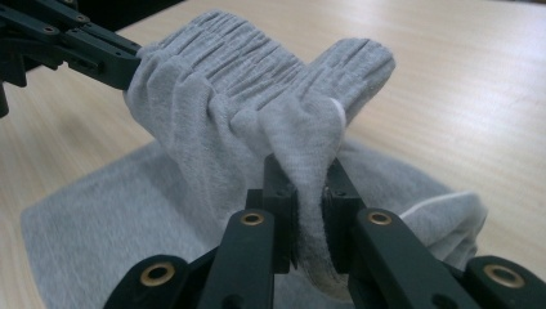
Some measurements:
Question: Depth of the spot at pixel (225, 169) from the viewer?
Answer: I'd say 0.135 metres.

Question: Depth of the spot at pixel (296, 128) from the viewer?
Answer: I'd say 0.098 metres.

Question: Depth of the spot at pixel (339, 286) from the viewer?
Answer: I'd say 0.082 metres.

Question: Depth of the spot at pixel (45, 128) from the viewer?
Answer: I'd say 0.282 metres.

Question: Depth of the spot at pixel (198, 112) from the viewer?
Answer: I'd say 0.150 metres.

Question: Depth of the spot at pixel (90, 258) from the viewer?
Answer: I'd say 0.180 metres.

Question: How far does the spot at pixel (450, 85) lie from the point of view of this shot?
Answer: 0.242 metres, roughly.

